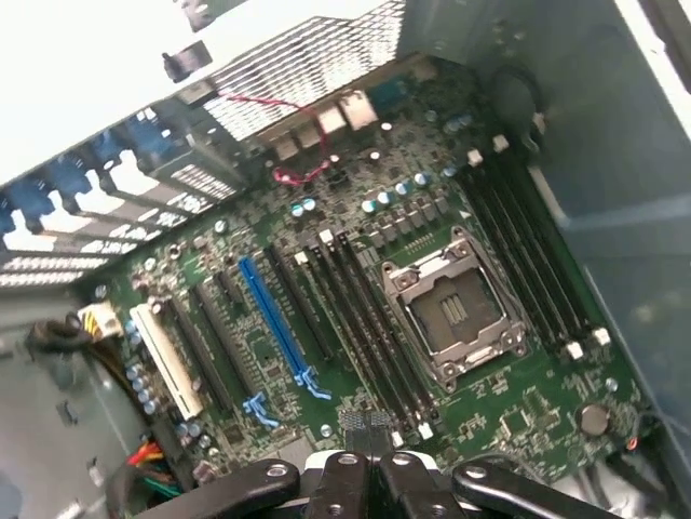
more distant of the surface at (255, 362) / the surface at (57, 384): the surface at (255, 362)
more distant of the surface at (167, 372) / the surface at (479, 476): the surface at (167, 372)
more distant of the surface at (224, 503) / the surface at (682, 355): the surface at (682, 355)
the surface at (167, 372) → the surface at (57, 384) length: 6.5 cm
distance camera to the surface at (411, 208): 30.4 cm
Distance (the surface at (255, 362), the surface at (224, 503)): 23.5 cm
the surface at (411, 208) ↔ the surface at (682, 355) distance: 18.3 cm
